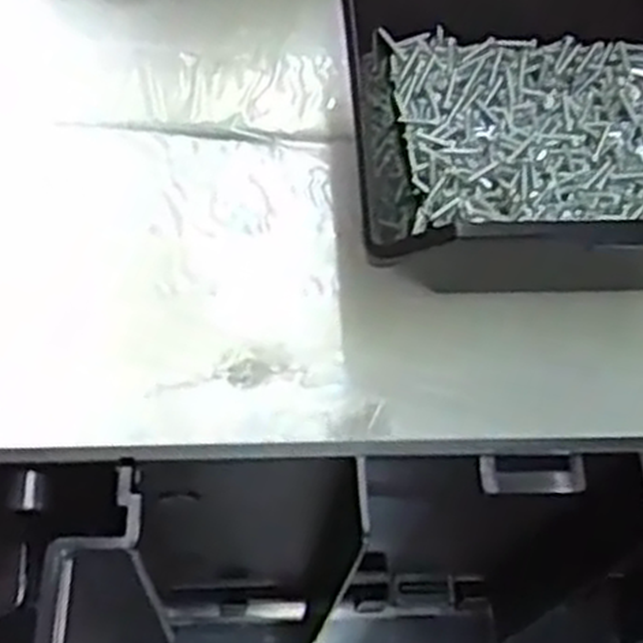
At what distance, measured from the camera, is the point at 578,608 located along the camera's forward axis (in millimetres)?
276

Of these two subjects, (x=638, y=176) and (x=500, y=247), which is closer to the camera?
(x=500, y=247)

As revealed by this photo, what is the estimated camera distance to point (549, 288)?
13.07 inches

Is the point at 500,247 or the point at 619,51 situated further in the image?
the point at 619,51

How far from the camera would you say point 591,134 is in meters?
0.353

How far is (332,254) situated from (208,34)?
0.354 feet

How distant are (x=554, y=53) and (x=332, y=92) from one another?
0.081 meters

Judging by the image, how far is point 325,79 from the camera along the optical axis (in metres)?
0.367

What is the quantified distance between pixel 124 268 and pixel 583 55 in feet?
0.593

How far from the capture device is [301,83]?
0.368m

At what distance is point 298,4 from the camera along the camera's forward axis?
1.275 feet

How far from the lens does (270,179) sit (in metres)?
0.349

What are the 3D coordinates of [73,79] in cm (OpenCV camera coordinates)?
(-9.0, -8.8, 36.1)

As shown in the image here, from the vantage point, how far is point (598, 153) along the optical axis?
0.352m

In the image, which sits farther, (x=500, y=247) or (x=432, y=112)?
(x=432, y=112)

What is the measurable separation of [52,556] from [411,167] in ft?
0.711

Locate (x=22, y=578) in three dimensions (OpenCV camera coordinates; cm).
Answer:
(-5.8, 5.0, 19.5)

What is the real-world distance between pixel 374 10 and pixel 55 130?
0.120m

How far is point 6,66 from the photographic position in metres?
0.368

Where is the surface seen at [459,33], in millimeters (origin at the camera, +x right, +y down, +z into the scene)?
(49, -102, 350)

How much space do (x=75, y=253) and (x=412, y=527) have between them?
149mm
